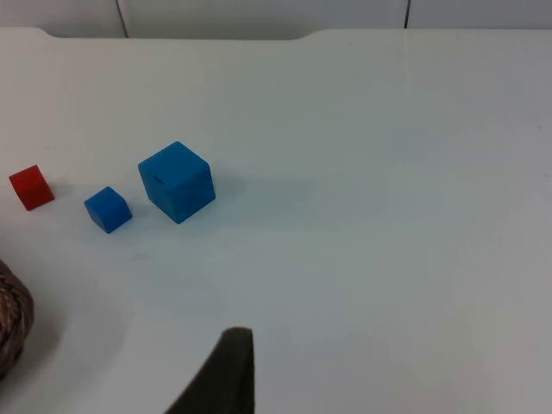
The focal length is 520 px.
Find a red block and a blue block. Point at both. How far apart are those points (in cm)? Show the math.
Red block: pixel (29, 185), depth ≈ 52.1 cm
Blue block: pixel (175, 174), depth ≈ 48.8 cm
Difference in the image plane ≈ 14.9 cm
Depth difference = 52.1 − 48.8 = 3.3 cm
Total distance = √(difference in the image plane² + depth difference²) = √(14.9² + 3.3²) = 15.3 cm
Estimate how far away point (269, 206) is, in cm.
52.2
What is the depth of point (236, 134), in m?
0.598
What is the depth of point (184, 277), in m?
0.471
